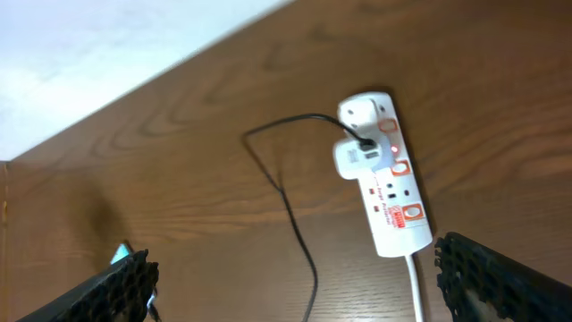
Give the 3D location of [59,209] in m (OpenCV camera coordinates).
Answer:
(-0.614, 0.138, 0.787)

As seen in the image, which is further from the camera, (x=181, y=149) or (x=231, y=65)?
(x=181, y=149)

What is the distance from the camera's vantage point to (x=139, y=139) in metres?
0.641

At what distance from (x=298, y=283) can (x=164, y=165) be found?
35.5cm

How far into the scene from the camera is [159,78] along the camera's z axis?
0.625 m

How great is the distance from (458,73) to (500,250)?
211mm

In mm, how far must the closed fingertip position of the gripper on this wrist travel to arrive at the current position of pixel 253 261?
402

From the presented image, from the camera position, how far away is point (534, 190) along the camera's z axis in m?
0.309

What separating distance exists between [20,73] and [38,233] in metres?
0.521

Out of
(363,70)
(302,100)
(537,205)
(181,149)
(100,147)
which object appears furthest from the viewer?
(100,147)

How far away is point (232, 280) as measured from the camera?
48.9 centimetres

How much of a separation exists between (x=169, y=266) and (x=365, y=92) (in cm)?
48.1

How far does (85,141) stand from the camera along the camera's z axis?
75.3 cm

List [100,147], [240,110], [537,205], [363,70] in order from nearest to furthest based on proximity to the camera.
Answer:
1. [537,205]
2. [363,70]
3. [240,110]
4. [100,147]

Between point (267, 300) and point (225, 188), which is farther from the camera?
point (225, 188)

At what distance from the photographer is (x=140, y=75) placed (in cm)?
61.8

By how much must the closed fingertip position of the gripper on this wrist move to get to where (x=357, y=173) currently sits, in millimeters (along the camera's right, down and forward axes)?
(88, -19, 251)

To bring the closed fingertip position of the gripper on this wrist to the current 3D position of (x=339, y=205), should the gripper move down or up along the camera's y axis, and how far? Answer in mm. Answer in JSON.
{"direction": "down", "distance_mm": 30}

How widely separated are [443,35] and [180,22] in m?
0.405

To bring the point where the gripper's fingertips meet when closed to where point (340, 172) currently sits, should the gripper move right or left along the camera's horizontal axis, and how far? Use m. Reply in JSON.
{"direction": "right", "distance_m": 0.071}

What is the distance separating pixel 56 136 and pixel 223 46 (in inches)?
24.91

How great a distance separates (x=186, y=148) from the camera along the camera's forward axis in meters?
0.568

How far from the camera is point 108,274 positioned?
7.5 centimetres

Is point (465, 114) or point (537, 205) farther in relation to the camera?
point (465, 114)

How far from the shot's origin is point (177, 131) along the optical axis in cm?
58.5

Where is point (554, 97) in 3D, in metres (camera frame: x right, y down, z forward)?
(0.290, -0.067, 0.307)

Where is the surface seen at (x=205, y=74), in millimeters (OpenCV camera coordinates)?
(-151, -163, 559)
